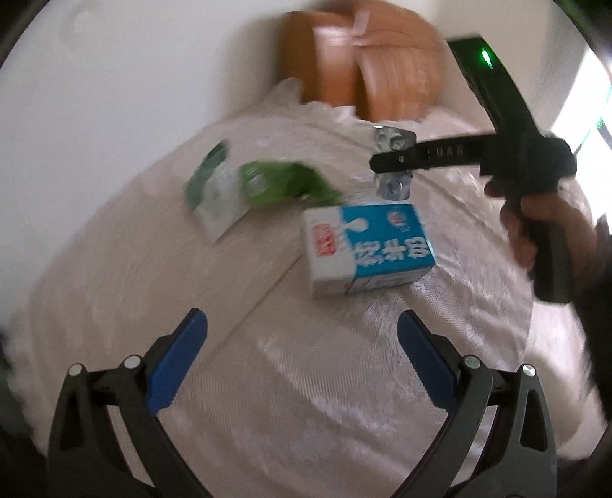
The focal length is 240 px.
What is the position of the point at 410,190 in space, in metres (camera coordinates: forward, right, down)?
(0.268, 0.138, -0.076)

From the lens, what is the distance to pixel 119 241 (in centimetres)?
21.9

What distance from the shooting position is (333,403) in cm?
15.4

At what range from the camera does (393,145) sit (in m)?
0.190

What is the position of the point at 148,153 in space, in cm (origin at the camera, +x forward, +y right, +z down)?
(28.3, -23.3, -14.8)

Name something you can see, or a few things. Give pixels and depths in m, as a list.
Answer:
- small silver sheet (392, 140): 0.190 m

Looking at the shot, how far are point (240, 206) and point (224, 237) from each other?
0.035 metres

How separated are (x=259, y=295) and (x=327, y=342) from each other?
0.069m

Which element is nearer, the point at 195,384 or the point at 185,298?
the point at 195,384

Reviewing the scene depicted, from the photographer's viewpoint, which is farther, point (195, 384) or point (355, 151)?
point (355, 151)

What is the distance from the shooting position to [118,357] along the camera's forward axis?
6.03 inches

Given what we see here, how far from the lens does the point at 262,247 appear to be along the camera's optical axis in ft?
0.722

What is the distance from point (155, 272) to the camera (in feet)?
0.660

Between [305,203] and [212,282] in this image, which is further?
[305,203]

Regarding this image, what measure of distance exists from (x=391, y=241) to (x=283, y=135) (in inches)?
9.49

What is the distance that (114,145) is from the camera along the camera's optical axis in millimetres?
224

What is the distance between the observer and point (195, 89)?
0.911 ft

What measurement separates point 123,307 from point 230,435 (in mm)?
155
